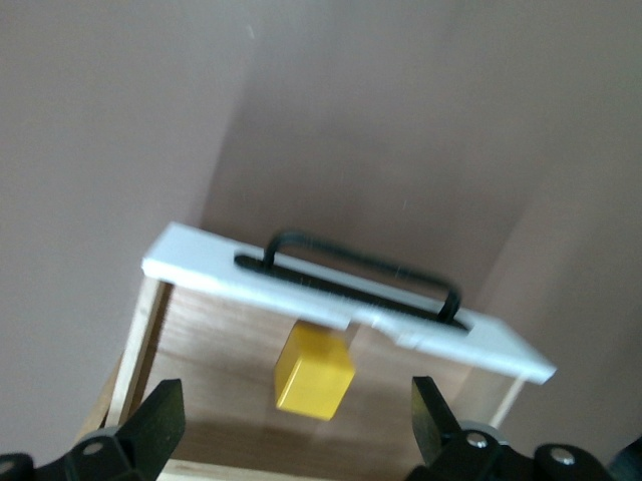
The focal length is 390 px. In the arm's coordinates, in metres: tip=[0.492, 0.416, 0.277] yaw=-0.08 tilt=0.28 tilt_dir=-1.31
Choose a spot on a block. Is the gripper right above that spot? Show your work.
Block: pixel (314, 373)
Going straight down, the gripper lands at: (285, 203)
Offset right in the image ≈ 0.015 m
Offset up in the image ≈ -0.088 m
Image right, in the arm's axes = (cos(yaw), sin(yaw)) = (cos(-0.08), sin(-0.08)) = (0.997, -0.080)
Image up, in the arm's axes = (-sin(yaw), cos(yaw)) = (0.080, 0.997)
Move = offset right * image right + offset up * image up = 0.015 * (0.997, -0.080) + (-0.088) * (0.080, 0.997) = (0.008, -0.089) m
Target = tip + move = (0.492, 0.416) + (0.008, -0.089) = (0.500, 0.327) m
Distance to move = sqrt(0.008^2 + (-0.089)^2) = 0.089 m
Lined up (within 0.02 m)? 0.089 >= 0.02, so no
